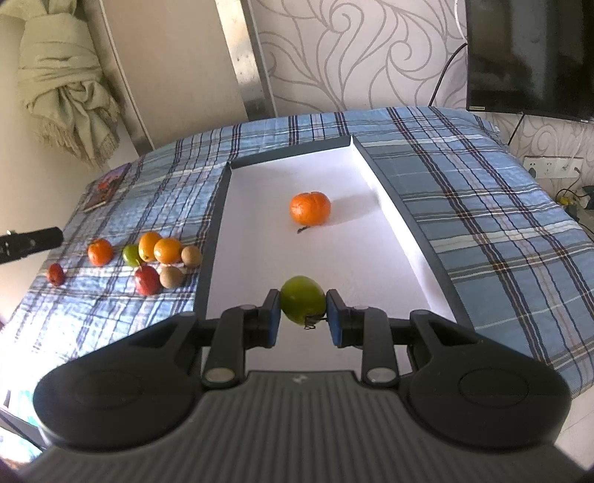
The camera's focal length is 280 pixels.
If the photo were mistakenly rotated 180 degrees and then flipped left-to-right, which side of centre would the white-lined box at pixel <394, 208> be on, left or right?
right
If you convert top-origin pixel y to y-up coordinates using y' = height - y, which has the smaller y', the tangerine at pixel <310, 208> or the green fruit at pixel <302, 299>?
the green fruit
